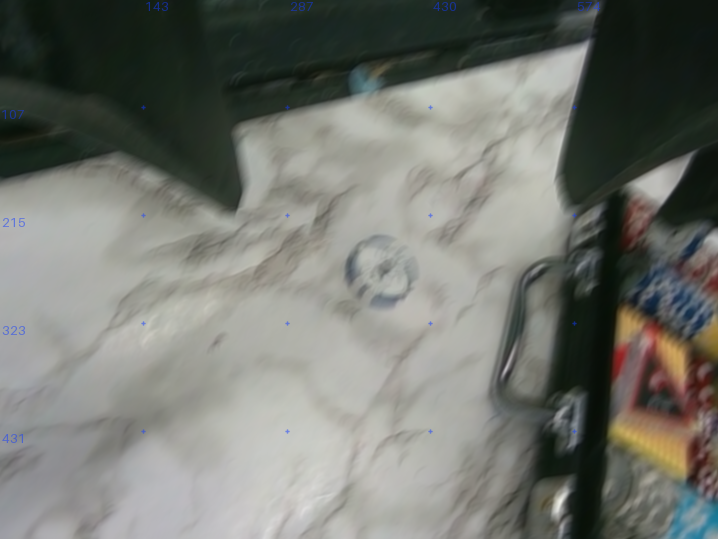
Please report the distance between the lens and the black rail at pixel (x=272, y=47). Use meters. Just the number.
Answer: 0.352
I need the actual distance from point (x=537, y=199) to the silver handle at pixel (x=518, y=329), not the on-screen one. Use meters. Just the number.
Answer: 0.125
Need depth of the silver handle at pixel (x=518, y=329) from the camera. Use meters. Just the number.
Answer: 0.317
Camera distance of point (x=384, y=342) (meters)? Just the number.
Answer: 0.288
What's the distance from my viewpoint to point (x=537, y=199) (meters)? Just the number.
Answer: 0.398
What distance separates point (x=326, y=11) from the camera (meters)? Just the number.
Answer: 0.391
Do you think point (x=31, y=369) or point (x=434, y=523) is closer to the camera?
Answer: point (x=31, y=369)
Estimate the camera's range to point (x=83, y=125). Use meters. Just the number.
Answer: 0.088
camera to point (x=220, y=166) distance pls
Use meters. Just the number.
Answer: 0.133
